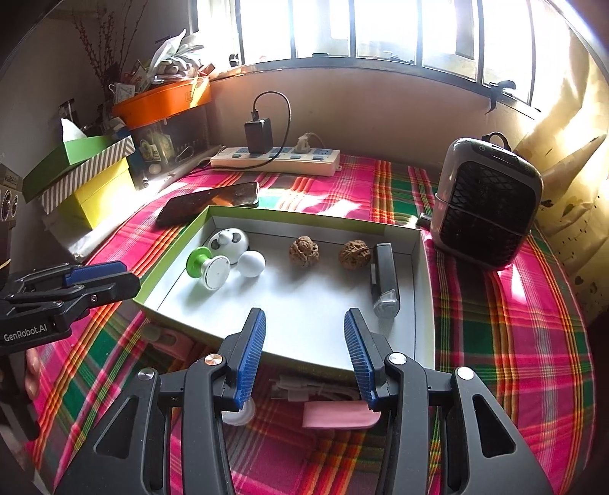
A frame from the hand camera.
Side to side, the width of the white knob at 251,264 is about 0.03 metres.
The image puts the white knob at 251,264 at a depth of 0.21 metres.
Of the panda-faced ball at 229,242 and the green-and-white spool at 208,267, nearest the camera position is the green-and-white spool.
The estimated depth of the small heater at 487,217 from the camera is 0.17 metres.
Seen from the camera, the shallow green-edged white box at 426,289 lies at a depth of 0.17 metres.
